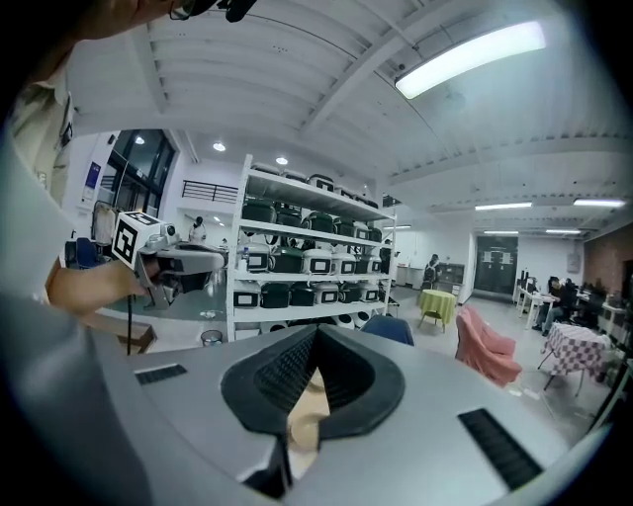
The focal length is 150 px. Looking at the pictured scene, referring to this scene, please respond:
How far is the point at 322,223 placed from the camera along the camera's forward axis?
1.613 m

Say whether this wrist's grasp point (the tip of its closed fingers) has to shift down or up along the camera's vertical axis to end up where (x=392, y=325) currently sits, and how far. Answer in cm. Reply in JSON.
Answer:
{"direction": "down", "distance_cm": 50.8}

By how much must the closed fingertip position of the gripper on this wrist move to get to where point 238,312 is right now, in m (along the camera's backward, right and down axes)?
(-1.078, -0.708, 0.495)

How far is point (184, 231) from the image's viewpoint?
19.550ft

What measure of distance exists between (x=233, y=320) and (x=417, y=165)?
337.5cm

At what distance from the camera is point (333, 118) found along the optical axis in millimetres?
1476

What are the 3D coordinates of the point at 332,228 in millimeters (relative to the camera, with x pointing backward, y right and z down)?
(-1683, 157, -259)

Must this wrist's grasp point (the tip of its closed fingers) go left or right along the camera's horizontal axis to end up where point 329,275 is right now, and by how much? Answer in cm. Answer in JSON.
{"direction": "right", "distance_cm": 11.9}

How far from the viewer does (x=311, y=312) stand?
1.507 metres

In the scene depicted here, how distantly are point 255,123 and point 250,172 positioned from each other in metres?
1.129

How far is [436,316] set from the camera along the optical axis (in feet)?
7.120

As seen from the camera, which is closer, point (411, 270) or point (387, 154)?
point (387, 154)

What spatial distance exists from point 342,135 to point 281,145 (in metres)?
0.875

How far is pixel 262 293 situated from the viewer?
135.1 cm

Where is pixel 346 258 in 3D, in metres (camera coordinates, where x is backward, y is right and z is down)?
(-1.642, 0.307, 0.078)

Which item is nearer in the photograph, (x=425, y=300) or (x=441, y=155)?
(x=441, y=155)

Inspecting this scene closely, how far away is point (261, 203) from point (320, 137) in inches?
55.63

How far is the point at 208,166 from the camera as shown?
5.616m

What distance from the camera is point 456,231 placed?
3.785 metres

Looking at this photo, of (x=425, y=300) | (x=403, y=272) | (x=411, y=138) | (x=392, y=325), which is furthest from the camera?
(x=403, y=272)

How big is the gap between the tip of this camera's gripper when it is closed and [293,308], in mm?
1523

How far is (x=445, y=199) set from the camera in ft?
9.837

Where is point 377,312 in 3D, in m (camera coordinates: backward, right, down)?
(-2.143, 0.906, 0.957)

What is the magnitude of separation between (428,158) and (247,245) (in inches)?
113.27

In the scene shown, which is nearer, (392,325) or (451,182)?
(392,325)

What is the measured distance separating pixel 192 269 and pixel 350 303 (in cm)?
192.6

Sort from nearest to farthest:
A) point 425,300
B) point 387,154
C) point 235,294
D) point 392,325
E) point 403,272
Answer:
point 392,325, point 235,294, point 387,154, point 425,300, point 403,272
